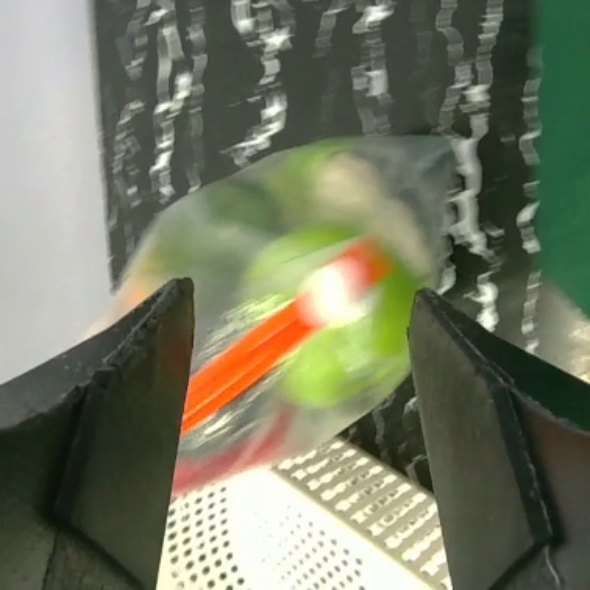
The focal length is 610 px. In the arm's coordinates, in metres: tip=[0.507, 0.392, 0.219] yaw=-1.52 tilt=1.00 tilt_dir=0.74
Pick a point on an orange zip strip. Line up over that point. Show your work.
Orange zip strip: pixel (256, 351)
Spot straight below the gripper: (576, 217)
Error right in the picture: about -0.066 m
Error up in the picture: about -0.044 m
Picture right, in the arm's axes = (cos(yaw), sin(yaw)) = (cos(-1.52), sin(-1.52)) = (0.051, -0.999)
Picture up, in the arm's axes = (-sin(yaw), cos(yaw)) = (0.999, 0.051)
Move = error right * picture right + error up * picture up = -0.066 * (0.051, -0.999) + (-0.044) * (0.999, 0.051) = (-0.047, 0.064) m
New position = tip + move = (0.507, 0.392) + (-0.047, 0.064) = (0.460, 0.456) m
Length of the move = sqrt((-0.047)^2 + 0.064^2) = 0.079 m
Already lined up (within 0.02 m)? 0.079 >= 0.02, so no
